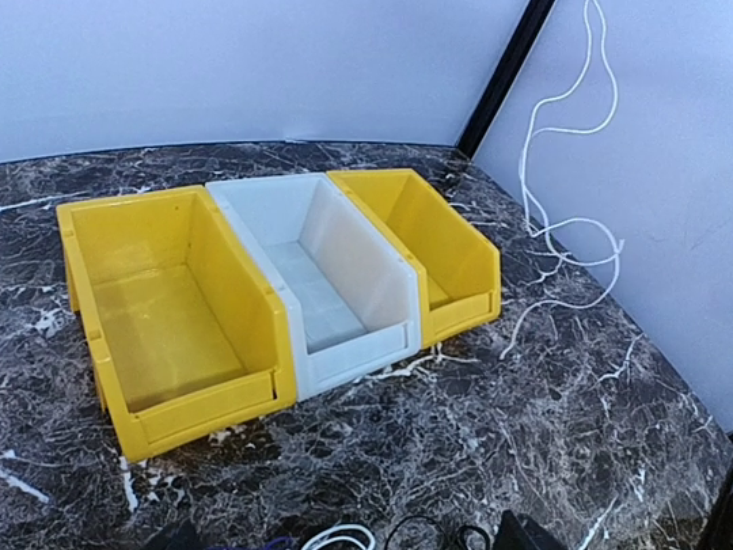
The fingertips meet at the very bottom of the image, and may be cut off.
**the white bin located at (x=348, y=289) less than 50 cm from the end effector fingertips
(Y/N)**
Y

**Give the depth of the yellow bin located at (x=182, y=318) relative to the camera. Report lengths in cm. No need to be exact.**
35 cm

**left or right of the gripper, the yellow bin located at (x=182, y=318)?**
left

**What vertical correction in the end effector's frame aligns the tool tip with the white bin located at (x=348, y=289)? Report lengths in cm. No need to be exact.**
down by 8 cm

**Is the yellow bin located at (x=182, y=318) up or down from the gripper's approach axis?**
down

